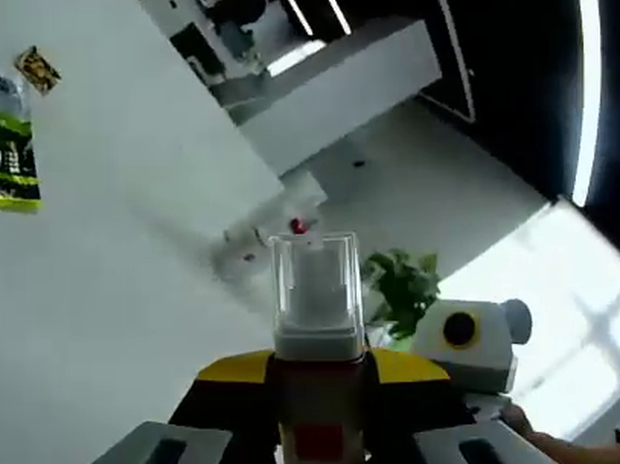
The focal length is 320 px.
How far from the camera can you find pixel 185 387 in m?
0.255

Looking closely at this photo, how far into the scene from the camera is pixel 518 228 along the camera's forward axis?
234.7 cm

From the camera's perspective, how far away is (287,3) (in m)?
4.493

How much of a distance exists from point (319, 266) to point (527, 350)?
8.099 ft

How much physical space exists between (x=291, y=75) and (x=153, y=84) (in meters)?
2.641

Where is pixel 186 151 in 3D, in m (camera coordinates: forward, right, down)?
(0.573, -0.238, -0.150)

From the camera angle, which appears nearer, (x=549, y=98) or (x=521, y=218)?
(x=549, y=98)

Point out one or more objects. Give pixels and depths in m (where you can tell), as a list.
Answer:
- table [61,297]: 0.185 m
- small gold sachet [38,70]

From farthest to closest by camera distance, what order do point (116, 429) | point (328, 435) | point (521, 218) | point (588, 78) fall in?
point (521, 218) > point (588, 78) > point (116, 429) > point (328, 435)

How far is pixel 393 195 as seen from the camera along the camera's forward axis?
314.9 centimetres

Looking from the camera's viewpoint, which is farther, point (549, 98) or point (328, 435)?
point (549, 98)

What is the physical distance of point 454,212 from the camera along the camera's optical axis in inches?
108.34

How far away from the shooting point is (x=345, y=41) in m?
2.887

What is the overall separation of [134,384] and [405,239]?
9.196 feet

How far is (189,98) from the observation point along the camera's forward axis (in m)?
0.771

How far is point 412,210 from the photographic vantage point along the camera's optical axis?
296.5 centimetres

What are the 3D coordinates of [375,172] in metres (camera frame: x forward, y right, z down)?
(3.415, 0.709, -0.641)

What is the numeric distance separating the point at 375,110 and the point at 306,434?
3349 mm
